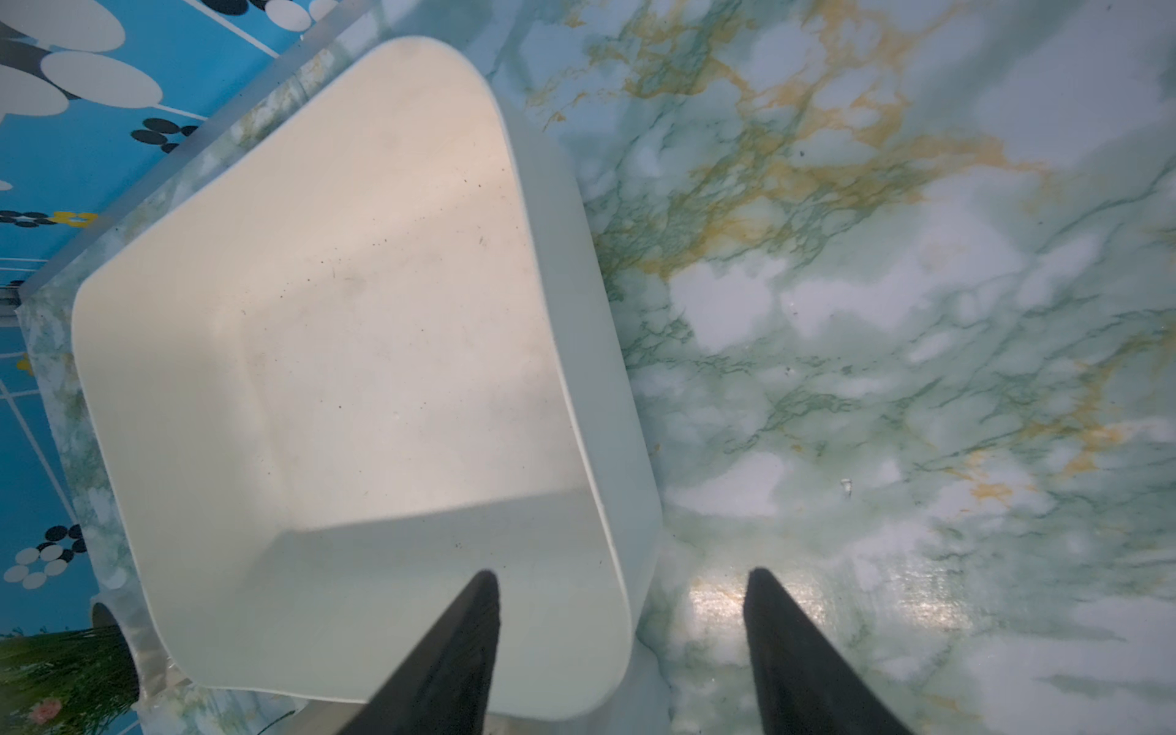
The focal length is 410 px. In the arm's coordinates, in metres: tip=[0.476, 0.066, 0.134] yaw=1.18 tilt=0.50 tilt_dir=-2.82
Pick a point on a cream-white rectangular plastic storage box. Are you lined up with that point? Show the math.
Cream-white rectangular plastic storage box: pixel (349, 353)
Spot straight below the gripper: (691, 447)
Gap right in the image ≈ -0.232 m
Gap up in the image ≈ 0.038 m
Image right, in the arm's axes = (cos(yaw), sin(yaw)) = (cos(1.18), sin(1.18)) = (0.381, 0.925)
Image up, in the arm's axes = (-sin(yaw), cos(yaw)) = (-0.925, 0.381)
Move = gap right × image right + gap up × image up = -0.232 × (0.381, 0.925) + 0.038 × (-0.925, 0.381) = (-0.124, -0.200) m
Target = tip + move = (0.476, 0.066) + (-0.124, -0.200) = (0.352, -0.134) m
Distance to move = √((-0.124)² + (-0.200)²) = 0.235 m
Lined up (within 0.02 m)? 0.235 ≥ 0.02, so no
